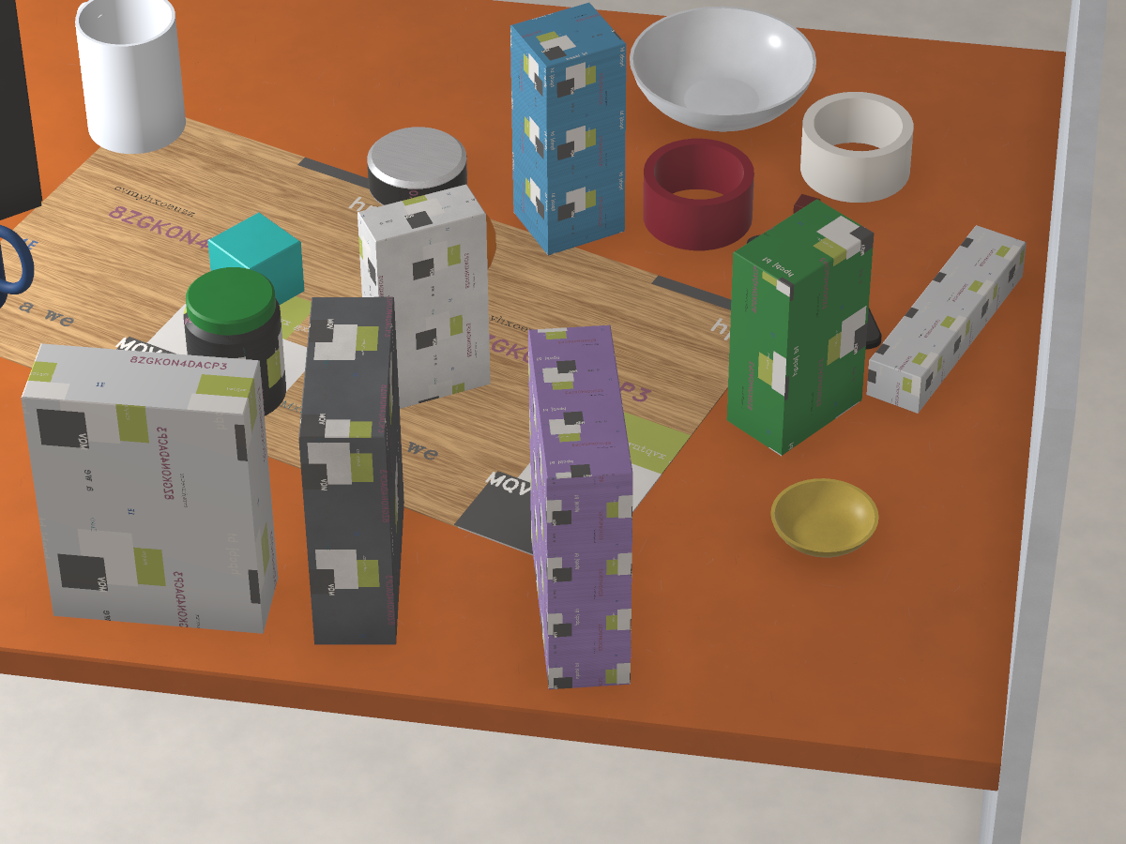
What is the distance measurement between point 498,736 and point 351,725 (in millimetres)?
154

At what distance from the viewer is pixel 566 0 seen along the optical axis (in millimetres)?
4491

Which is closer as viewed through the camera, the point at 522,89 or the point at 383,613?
the point at 383,613

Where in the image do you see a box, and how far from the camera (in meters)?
[569,128], 2.747 meters

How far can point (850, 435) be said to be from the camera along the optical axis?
8.717 feet

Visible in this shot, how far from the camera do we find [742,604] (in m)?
2.517

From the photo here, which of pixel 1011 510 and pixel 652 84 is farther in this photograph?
pixel 652 84

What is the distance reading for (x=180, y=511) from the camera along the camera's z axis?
7.943ft

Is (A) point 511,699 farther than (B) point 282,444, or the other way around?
(B) point 282,444

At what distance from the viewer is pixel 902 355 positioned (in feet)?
8.762

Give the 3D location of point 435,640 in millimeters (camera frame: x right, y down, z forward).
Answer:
(-94, 161, 2490)

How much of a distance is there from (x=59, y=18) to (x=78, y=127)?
17.0cm

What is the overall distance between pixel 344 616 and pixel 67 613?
0.701 feet

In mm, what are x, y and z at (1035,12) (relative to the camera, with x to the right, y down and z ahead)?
(626, -543, 4465)

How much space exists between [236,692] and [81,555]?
0.152 meters

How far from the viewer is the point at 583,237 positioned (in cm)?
283.0

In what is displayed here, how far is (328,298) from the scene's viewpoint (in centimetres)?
246.0

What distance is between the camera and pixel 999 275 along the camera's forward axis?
2.746 meters
